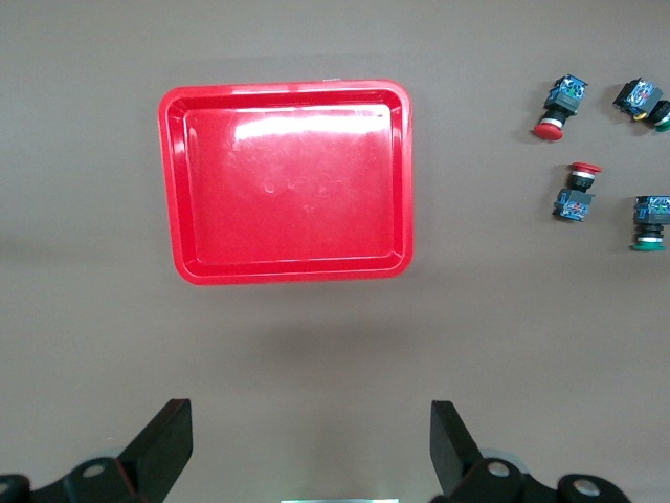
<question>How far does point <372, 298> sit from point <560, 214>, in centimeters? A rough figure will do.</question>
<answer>29</answer>
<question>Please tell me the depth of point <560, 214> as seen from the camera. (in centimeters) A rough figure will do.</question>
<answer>57</answer>
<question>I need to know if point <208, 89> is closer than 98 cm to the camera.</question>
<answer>yes</answer>
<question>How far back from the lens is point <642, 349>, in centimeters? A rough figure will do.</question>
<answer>62</answer>
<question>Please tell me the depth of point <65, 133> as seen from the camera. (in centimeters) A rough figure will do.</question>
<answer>55</answer>
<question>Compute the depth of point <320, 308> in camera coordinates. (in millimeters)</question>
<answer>601</answer>
